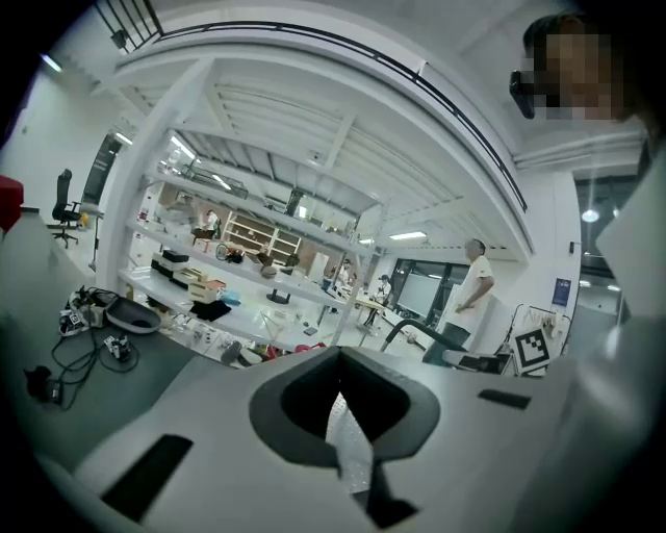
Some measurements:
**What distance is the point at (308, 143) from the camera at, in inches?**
Estimated at 78.4in.

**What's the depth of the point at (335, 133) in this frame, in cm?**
Roughly 167.3cm.

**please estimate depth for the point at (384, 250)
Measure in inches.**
Maybe 218.6in.

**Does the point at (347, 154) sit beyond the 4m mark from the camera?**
no

